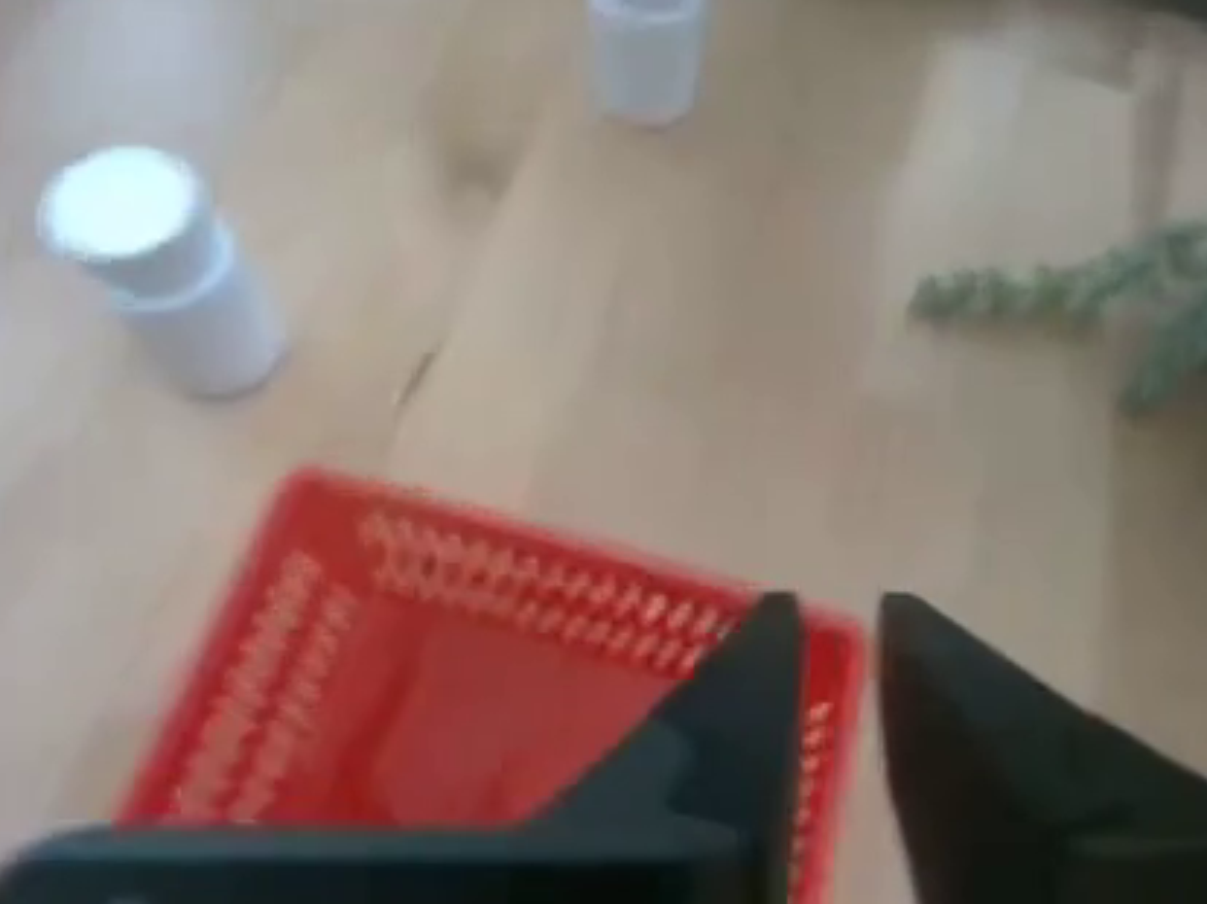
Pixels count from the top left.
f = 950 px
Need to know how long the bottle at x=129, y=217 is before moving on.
My estimate is 7.8 cm.
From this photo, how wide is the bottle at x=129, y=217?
I'd estimate 3.7 cm.
